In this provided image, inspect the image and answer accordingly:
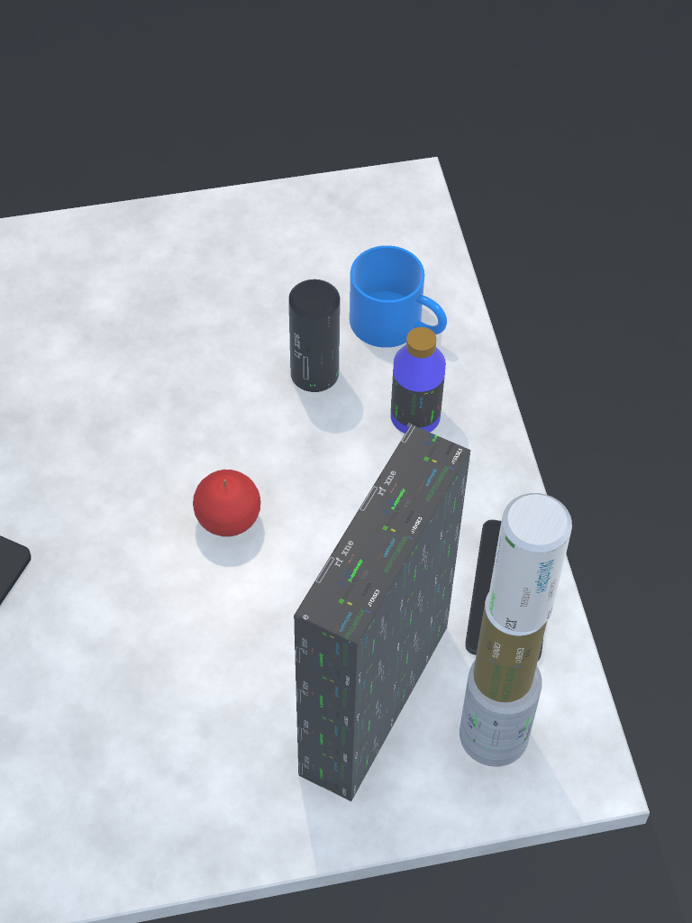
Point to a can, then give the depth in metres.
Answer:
[529, 562], 1.247 metres

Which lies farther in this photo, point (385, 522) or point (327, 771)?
point (327, 771)

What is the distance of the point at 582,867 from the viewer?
2.18 metres

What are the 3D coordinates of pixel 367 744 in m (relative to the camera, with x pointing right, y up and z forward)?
(0.019, -0.255, 1.486)

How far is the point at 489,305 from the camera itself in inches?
106.97

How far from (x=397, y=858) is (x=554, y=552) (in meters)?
0.41

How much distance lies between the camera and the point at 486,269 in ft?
9.05

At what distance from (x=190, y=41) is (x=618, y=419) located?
3.660 feet

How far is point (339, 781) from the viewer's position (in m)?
1.51

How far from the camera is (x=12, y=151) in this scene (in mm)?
2898

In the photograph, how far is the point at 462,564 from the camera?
5.492ft

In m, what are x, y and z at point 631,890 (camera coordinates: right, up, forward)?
(0.375, -0.563, 2.167)

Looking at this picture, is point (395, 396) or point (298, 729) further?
point (395, 396)

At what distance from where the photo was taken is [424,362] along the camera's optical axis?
1.68 m

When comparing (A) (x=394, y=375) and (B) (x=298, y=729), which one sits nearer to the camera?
(B) (x=298, y=729)

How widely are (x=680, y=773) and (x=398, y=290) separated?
83.8 centimetres

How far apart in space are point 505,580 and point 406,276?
62.7 centimetres

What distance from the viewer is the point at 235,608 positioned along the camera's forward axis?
1642 millimetres
